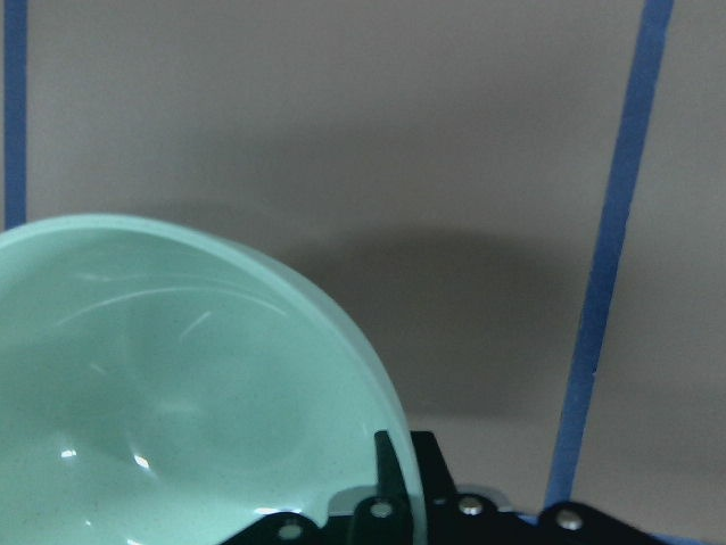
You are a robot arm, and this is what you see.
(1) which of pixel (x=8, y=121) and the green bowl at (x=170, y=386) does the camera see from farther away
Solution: Pixel (x=8, y=121)
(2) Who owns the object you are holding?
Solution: I can't tell who owns it from this photo.
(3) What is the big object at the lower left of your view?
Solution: A pale green bowl
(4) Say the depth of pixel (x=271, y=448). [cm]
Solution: Roughly 18.4 cm
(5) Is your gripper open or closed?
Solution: Closed on the rim of something
